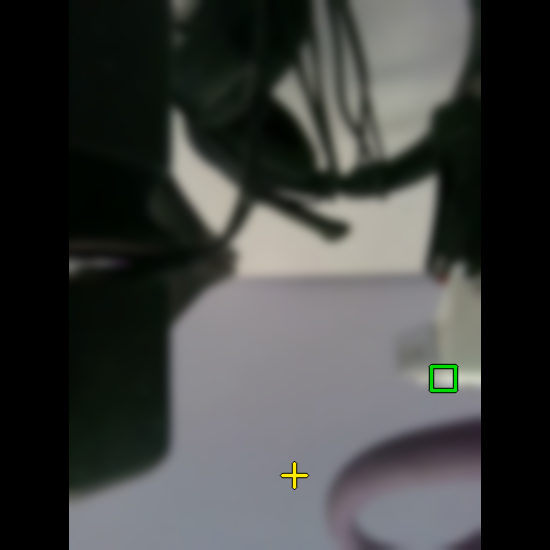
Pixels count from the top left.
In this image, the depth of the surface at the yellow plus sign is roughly 19 inches.
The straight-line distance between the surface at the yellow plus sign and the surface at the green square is 16 inches.
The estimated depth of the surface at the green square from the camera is 6 inches.
